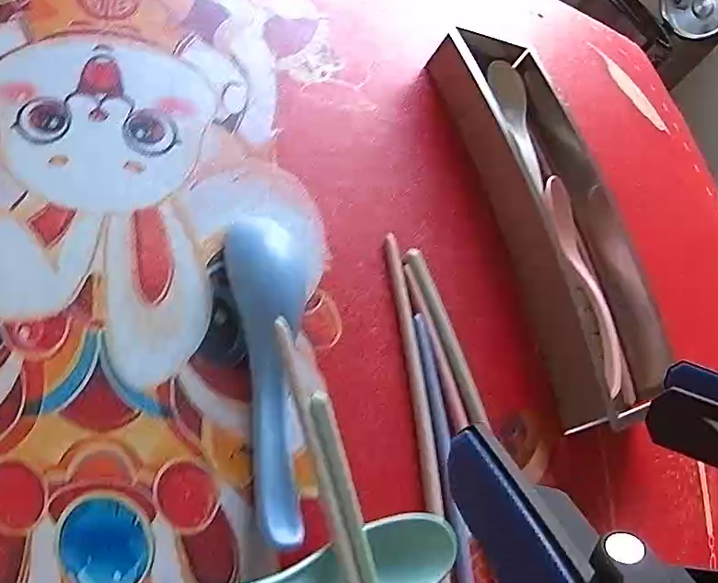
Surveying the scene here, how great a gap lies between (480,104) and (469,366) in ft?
0.55

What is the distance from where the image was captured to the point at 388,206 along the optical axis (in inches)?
12.27

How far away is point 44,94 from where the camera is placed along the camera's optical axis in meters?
0.24

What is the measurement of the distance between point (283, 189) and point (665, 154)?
0.50 metres

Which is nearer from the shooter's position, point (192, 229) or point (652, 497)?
point (192, 229)

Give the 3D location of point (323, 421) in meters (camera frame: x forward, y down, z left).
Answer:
(0.211, 0.049, 0.012)

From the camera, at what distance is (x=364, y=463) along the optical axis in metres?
0.24

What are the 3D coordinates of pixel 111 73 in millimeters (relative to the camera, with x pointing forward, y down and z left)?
(261, -116, 125)

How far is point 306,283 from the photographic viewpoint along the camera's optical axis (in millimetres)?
248

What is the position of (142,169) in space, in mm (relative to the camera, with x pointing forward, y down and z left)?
(246, -57, 100)

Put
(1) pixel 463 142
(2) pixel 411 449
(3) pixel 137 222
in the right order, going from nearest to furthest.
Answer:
(3) pixel 137 222
(2) pixel 411 449
(1) pixel 463 142

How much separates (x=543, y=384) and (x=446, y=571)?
0.14 metres

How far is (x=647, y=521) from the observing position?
1.050 feet

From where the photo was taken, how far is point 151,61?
0.28 meters

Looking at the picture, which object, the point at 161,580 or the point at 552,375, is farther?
the point at 552,375

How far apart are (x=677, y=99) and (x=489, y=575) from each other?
80.41 inches

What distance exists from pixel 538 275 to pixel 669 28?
4.876ft

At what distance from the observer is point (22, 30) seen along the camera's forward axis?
0.24 metres

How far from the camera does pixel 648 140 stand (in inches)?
22.09

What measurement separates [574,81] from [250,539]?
516 mm

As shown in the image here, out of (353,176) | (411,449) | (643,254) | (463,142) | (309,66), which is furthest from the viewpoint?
(643,254)

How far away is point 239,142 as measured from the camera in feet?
0.92

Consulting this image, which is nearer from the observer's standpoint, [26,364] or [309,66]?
[26,364]
